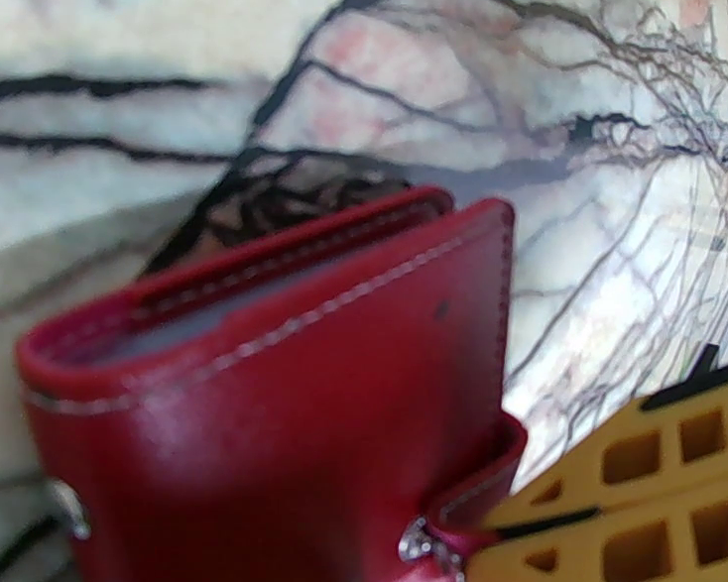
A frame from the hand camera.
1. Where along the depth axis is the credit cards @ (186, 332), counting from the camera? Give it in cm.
About 6.3 centimetres.
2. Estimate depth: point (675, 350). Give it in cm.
31.8 centimetres, roughly.
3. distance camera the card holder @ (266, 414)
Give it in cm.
The depth is 6.7 centimetres.
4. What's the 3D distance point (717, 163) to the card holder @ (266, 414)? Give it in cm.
Straight line: 34.8 centimetres.
